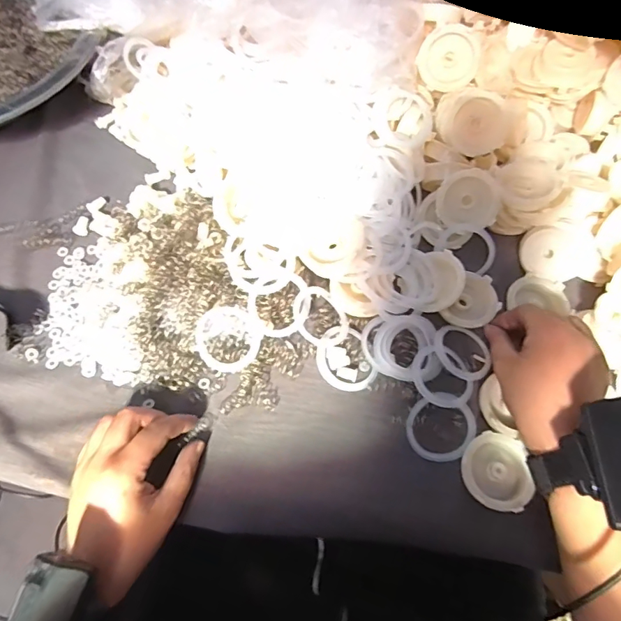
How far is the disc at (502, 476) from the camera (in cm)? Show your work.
Edges: (498, 433), (498, 511)
Real size ~ 5.9 cm
Size in pixels = 511 - 433 = 78 px
Focal length ~ 470 px
Depth = focal length * real size / size in pixels = 470 * 5.9 / 78 = 35.6 cm
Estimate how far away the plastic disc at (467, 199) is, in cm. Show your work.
Edges: (435, 198), (500, 198)
Real size ~ 5.8 cm
Size in pixels = 500 - 435 = 65 px
Depth = focal length * real size / size in pixels = 470 * 5.8 / 65 = 41.9 cm
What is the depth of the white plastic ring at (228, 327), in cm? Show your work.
Edges: (194, 337), (263, 337)
Real size ~ 5.7 cm
Size in pixels = 263 - 194 = 69 px
Depth = focal length * real size / size in pixels = 470 * 5.7 / 69 = 38.8 cm
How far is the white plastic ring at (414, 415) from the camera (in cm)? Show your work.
Edges: (405, 429), (476, 429)
Real size ~ 5.6 cm
Size in pixels = 476 - 405 = 71 px
Depth = focal length * real size / size in pixels = 470 * 5.6 / 71 = 37.1 cm
